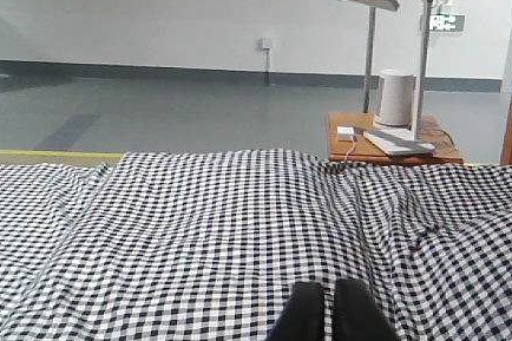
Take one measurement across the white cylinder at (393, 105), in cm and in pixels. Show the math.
True size ≈ 18.6 cm
Opposite edges: (392, 126), (397, 70)
Apparent size = sqrt((397 - 392)^2 + (126 - 70)^2) = 56 px
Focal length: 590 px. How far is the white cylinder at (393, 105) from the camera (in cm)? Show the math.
Depth = focal length * true size / apparent size = 590 * 18.6 / 56 = 196.0 cm
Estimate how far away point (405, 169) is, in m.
1.503
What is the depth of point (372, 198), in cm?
129.0
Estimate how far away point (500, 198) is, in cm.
133.0
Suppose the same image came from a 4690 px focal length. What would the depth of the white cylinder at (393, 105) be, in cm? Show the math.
Depth = focal length * true size / apparent size = 4690 * 18.6 / 56 = 1557.8 cm
